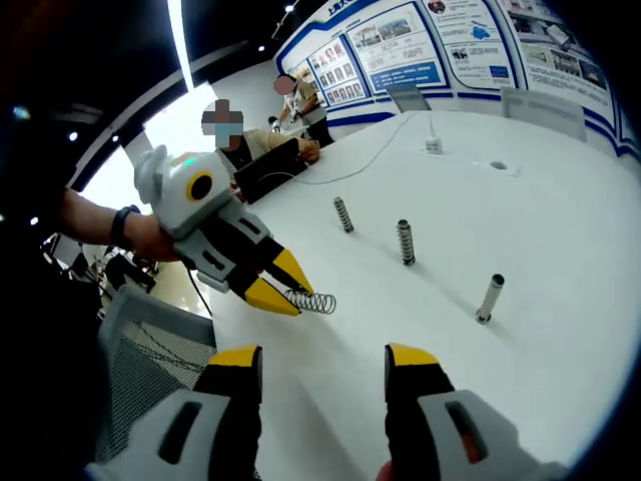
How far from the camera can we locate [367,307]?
0.716 feet

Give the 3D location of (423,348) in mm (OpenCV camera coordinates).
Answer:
(89, 90, 160)

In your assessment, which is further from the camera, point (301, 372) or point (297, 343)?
point (297, 343)

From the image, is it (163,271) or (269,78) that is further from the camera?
(269,78)

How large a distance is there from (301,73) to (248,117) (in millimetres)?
1511

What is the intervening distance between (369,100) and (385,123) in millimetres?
2198

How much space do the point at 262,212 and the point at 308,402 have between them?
46.7 centimetres

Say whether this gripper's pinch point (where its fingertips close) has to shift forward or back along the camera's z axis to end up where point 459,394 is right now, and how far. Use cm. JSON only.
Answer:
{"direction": "back", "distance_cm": 7.7}

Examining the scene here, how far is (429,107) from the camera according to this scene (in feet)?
5.114

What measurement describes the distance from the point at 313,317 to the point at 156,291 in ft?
11.097

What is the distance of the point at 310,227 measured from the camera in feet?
1.254

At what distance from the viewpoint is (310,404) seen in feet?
0.515

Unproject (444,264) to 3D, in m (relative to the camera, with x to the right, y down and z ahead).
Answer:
(0.138, 0.018, 0.216)

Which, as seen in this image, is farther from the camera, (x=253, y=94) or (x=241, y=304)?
(x=253, y=94)

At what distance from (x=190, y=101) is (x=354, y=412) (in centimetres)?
504.8

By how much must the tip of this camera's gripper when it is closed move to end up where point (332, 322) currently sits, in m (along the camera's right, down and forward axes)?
(0.004, 0.019, 0.096)

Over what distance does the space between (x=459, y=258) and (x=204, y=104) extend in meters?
4.940

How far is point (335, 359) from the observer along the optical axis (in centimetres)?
18.7

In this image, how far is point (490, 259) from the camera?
7.46 inches

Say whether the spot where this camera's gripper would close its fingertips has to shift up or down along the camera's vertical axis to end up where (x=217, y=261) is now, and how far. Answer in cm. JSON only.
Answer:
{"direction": "up", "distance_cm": 5.1}

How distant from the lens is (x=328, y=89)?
285.6cm

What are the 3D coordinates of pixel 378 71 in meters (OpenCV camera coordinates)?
(0.668, -2.203, 1.882)

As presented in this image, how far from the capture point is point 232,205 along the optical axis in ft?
0.656

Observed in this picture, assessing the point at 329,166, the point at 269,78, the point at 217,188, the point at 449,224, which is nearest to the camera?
the point at 217,188

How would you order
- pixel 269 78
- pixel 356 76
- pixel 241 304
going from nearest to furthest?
pixel 241 304
pixel 356 76
pixel 269 78

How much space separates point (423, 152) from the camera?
45.6 cm

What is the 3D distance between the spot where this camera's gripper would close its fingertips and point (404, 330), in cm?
9.3
